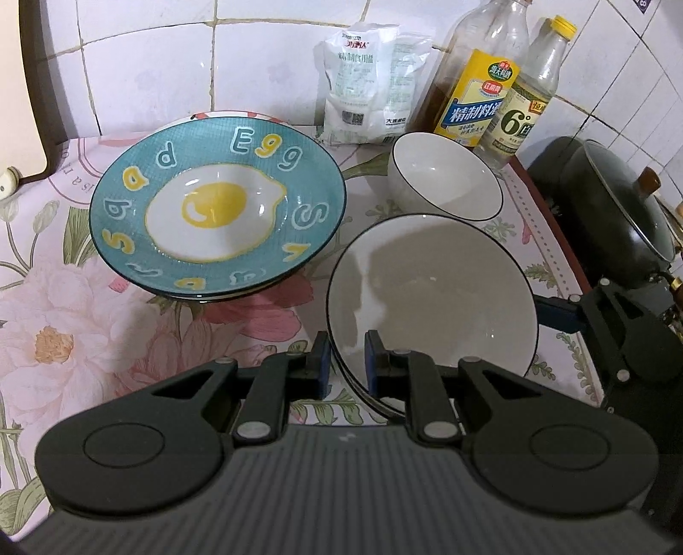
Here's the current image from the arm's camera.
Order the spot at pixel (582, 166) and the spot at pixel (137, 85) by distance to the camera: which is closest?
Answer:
It's the spot at pixel (137, 85).
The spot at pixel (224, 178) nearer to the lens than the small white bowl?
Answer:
Yes
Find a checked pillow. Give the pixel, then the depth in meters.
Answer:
I can't spot any checked pillow.
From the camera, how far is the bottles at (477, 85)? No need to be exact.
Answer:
I'd say 0.29 meters.
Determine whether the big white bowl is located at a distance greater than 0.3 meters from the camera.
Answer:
No
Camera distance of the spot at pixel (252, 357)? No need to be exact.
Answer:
Estimated at 0.21 meters.
